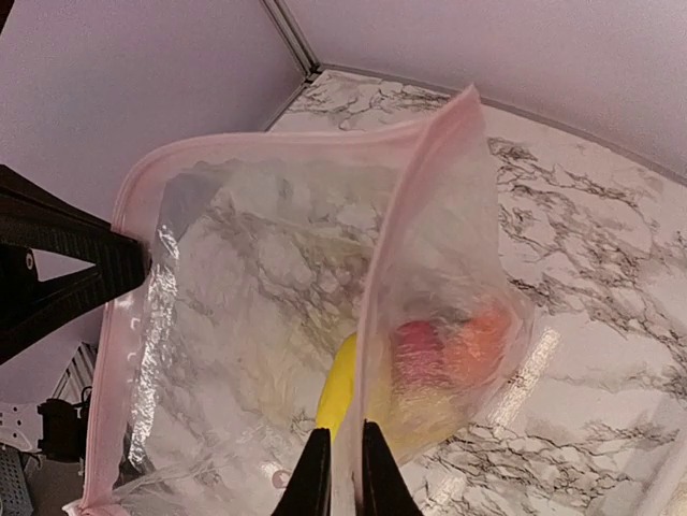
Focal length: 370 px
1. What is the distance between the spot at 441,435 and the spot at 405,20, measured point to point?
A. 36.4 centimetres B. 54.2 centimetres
B
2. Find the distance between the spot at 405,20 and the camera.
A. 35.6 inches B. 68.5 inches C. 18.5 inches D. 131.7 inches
C
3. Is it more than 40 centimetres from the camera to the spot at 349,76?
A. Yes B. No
A
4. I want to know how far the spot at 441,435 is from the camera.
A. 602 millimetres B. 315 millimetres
B
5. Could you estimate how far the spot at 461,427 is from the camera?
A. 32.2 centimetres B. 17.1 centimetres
A
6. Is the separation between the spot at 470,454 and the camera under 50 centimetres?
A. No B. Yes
B
